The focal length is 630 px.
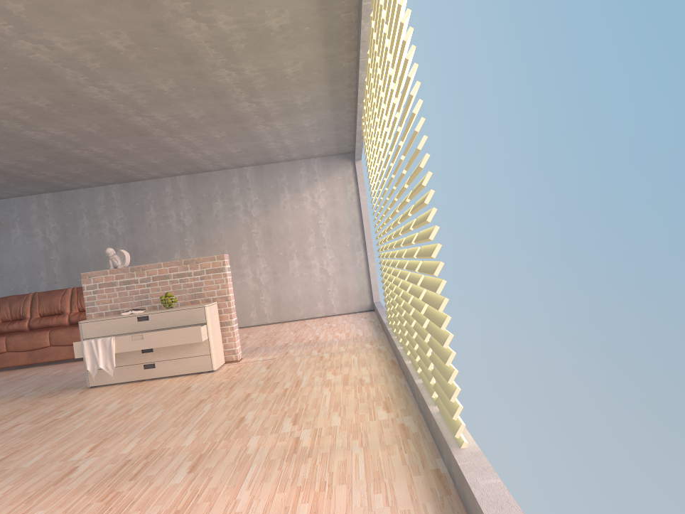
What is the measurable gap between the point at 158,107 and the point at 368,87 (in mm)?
2319

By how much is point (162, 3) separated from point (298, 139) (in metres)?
4.52

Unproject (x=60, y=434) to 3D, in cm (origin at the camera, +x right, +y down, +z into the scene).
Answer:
(-177, 111, 398)

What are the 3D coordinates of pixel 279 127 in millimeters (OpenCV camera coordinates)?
(-730, -1502, 7339)

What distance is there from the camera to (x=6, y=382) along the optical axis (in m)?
6.93

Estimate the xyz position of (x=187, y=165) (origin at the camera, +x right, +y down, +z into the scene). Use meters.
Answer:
(-2.20, -1.30, 8.99)

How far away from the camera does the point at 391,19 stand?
8.35 ft

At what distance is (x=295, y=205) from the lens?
9.78m

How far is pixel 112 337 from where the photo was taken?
5472 mm

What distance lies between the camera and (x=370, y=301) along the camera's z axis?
9.77 metres

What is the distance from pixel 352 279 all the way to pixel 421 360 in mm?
6431

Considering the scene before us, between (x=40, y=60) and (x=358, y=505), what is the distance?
3.72 metres

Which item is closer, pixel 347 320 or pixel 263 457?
pixel 263 457

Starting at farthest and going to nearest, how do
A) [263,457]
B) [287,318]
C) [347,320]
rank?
1. [287,318]
2. [347,320]
3. [263,457]

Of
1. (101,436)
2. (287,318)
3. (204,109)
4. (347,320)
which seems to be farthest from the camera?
(287,318)

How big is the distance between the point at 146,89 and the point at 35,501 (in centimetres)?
355

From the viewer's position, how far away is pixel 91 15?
3.73 metres

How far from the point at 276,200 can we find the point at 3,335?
13.7 ft

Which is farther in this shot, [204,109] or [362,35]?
[204,109]

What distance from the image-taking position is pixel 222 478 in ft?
8.82

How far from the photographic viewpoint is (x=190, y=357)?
5681mm

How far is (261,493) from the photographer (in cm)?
244

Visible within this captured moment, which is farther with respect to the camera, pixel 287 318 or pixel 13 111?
pixel 287 318
